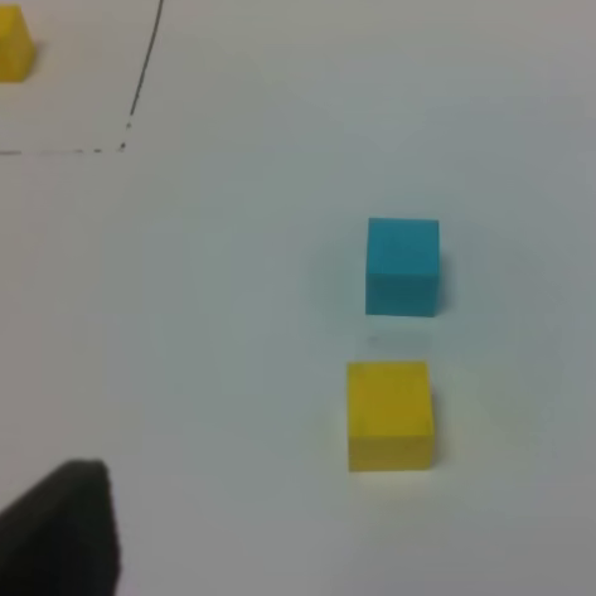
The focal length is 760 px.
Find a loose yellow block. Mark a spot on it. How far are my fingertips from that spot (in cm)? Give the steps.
Where the fingertips would meet: pixel (370, 493), depth ~ 12.0 cm
Loose yellow block: pixel (391, 413), depth ~ 35.9 cm
Ahead = object depth - fingertip depth = 35.9 - 12.0 = 23.9 cm
Right of the fingertips ~ 1.9 cm
Down from the fingertips ~ 2.4 cm
Total distance = sqrt(ahead**2 + right**2 + down**2) = sqrt(23.9**2 + 1.9**2 + 2.4**2) = 24.1 cm
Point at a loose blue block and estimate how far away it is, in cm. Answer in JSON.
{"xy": [403, 263], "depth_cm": 41.0}
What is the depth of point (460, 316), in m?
0.43
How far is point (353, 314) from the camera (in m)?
0.44
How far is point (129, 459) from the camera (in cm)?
38.5
